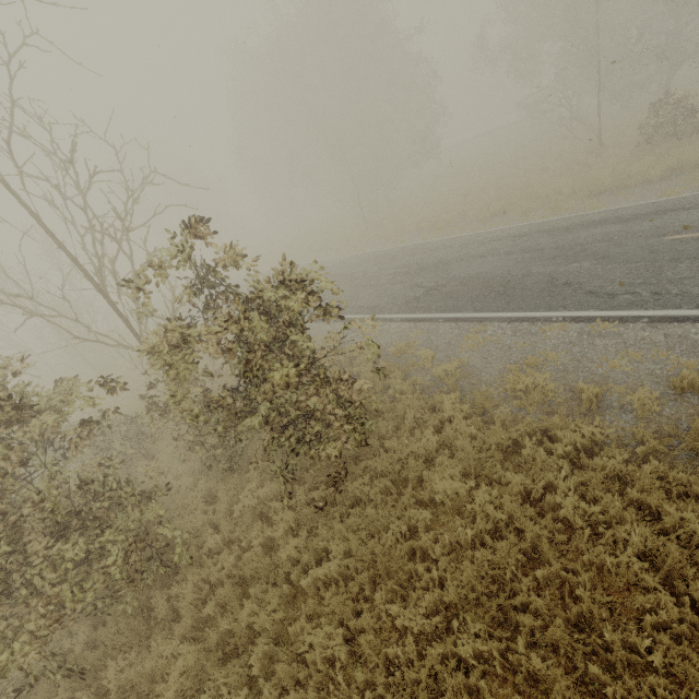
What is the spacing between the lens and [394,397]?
9148 millimetres

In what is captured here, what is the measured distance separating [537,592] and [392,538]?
7.03ft

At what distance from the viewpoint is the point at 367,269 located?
1777 cm

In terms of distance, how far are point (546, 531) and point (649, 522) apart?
4.28ft

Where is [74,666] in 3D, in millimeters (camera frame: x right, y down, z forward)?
(-4359, 5036, 5547)

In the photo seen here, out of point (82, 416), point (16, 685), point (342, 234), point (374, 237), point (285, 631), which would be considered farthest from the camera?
point (342, 234)

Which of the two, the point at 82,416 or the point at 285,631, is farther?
the point at 82,416

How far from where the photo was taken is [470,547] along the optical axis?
5559 mm

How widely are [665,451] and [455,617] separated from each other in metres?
4.11

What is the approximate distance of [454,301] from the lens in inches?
455

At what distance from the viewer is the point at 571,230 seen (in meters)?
12.4

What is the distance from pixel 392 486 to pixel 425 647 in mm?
2590

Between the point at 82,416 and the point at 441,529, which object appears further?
the point at 82,416

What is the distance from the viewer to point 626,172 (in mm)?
15570

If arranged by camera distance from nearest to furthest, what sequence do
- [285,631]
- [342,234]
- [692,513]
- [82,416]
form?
[692,513]
[285,631]
[82,416]
[342,234]

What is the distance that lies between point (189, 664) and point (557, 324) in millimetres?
9943

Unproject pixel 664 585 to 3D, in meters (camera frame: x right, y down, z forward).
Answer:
(3.91, 2.93, 4.34)

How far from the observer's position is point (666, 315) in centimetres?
754

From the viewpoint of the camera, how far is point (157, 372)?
767cm

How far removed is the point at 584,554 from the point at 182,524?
7307 millimetres

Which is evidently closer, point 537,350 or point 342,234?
point 537,350

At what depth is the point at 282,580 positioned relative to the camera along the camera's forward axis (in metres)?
6.07
